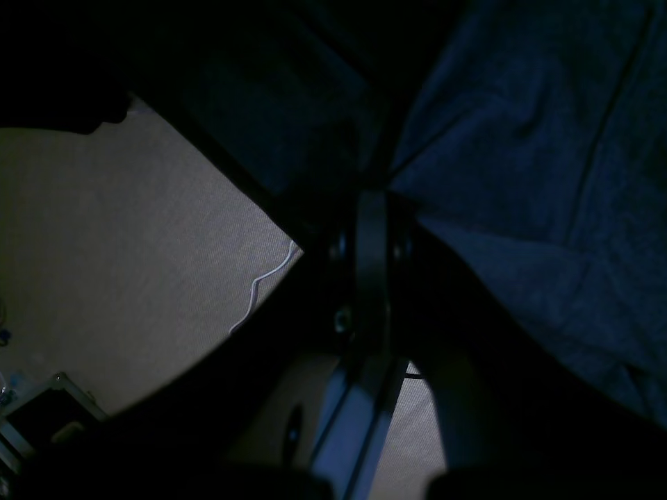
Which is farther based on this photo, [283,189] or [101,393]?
[101,393]

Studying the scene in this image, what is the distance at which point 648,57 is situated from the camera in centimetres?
14.1

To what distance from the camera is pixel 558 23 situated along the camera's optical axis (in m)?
0.15

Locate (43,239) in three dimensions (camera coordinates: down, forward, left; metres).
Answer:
(-0.037, 1.460, 1.010)

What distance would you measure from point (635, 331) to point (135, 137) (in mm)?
1318

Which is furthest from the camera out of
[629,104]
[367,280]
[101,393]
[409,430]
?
[101,393]

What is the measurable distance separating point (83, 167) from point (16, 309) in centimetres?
74.3

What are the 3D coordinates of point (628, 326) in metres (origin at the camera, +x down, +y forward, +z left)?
(0.037, 0.166, -0.141)

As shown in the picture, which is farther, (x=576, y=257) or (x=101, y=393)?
(x=101, y=393)

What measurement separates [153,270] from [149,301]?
127 millimetres

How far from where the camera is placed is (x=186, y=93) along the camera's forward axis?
21.6 centimetres

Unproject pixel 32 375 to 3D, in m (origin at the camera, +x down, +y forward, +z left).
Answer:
(0.528, 1.744, 1.254)

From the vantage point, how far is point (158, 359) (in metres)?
1.47

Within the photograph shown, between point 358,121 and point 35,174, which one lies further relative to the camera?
point 35,174

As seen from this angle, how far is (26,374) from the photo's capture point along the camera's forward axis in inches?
68.93

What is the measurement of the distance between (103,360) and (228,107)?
1.66 m

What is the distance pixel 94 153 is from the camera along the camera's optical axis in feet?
4.18

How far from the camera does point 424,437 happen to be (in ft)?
3.76

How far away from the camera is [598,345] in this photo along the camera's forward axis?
170mm

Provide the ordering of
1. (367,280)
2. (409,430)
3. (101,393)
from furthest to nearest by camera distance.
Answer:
(101,393) → (409,430) → (367,280)

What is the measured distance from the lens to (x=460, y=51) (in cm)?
15.9

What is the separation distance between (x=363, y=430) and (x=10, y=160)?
1636 millimetres

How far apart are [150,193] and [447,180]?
1248mm
